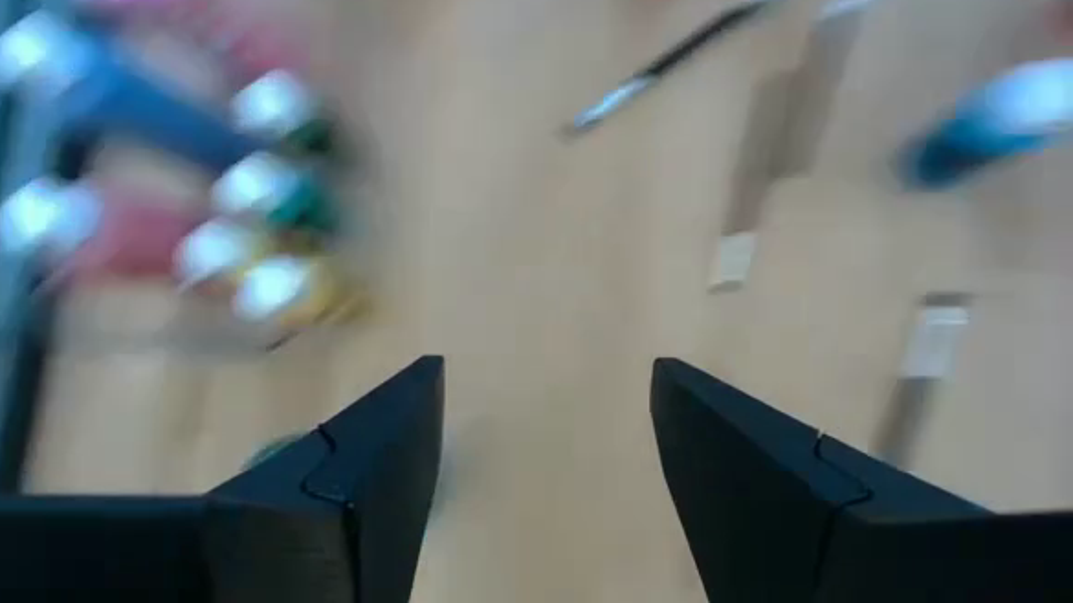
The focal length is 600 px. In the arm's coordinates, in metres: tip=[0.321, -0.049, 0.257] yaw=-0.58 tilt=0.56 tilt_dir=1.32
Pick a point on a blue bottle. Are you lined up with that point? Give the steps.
Blue bottle: pixel (1013, 116)
Where the gripper would land: (595, 385)
Offset right in the image ≈ 0.183 m
Offset up in the image ≈ 0.113 m
Image right, in the arm's axes = (cos(yaw), sin(yaw)) = (cos(-0.58), sin(-0.58)) = (0.836, -0.548)
Image up, in the arm's axes = (-sin(yaw), cos(yaw)) = (0.548, 0.836)
Move = offset right × image right + offset up × image up = 0.183 × (0.836, -0.548) + 0.113 × (0.548, 0.836) = (0.215, -0.006) m
New position = tip + move = (0.321, -0.049) + (0.215, -0.006) = (0.536, -0.055) m
Distance to move = √(0.215² + (-0.006)²) = 0.215 m
Lined up (within 0.02 m)? 0.215 ≥ 0.02, so no
